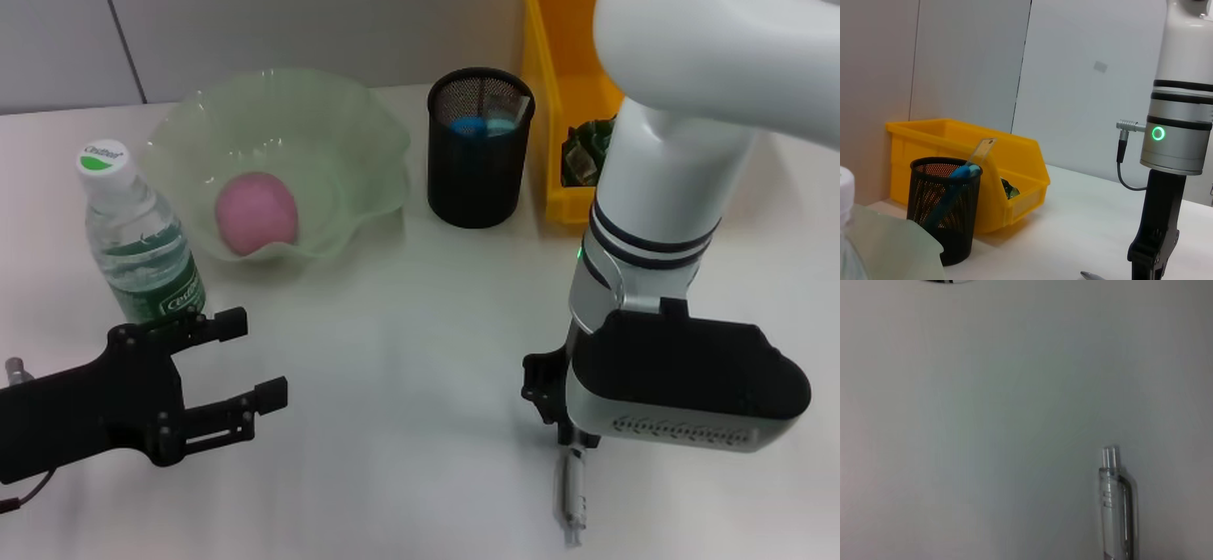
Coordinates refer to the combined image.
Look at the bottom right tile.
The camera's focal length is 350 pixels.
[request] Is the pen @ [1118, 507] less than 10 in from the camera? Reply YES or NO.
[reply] YES.
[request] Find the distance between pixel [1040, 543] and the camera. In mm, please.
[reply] The depth is 188 mm.
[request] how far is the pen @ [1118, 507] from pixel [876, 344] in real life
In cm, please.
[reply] Just about 15.7 cm.
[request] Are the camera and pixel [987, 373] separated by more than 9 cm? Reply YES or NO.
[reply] YES.
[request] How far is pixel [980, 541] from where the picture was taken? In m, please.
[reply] I'd estimate 0.188 m.
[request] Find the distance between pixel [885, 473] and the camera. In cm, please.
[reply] It's about 18.9 cm away.
